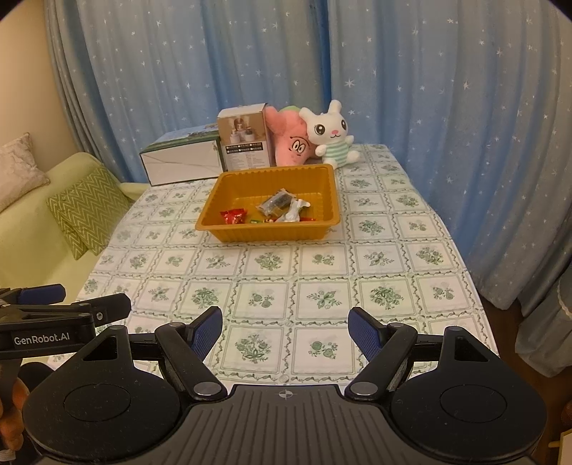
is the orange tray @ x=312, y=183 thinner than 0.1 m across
Nope

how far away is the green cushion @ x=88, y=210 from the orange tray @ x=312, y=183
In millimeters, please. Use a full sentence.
A straight line from the orange tray @ x=312, y=183 to the green cushion @ x=88, y=210 would be 1167 mm long.

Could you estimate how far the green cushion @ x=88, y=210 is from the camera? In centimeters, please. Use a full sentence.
The distance between the lens and the green cushion @ x=88, y=210 is 108.2 cm.

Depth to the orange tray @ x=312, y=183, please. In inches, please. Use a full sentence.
In this image, the depth of the orange tray @ x=312, y=183 is roughly 24.0 in.

